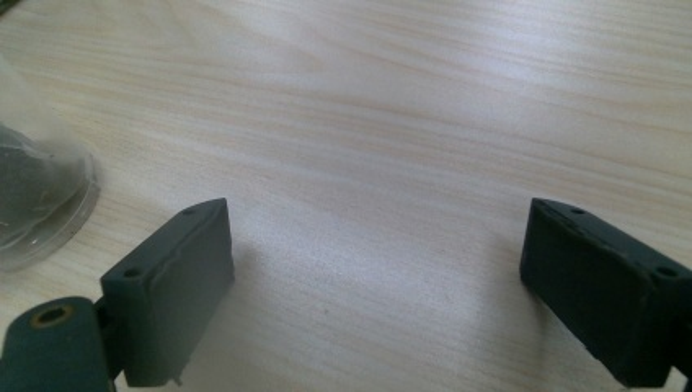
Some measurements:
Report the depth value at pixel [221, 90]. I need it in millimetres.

around 147 millimetres

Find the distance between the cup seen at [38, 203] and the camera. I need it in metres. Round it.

around 0.11 metres

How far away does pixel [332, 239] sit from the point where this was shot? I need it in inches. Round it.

around 5 inches

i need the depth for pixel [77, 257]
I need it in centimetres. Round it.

around 12 centimetres

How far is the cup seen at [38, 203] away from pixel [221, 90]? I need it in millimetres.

around 74 millimetres

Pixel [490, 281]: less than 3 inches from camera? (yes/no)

no

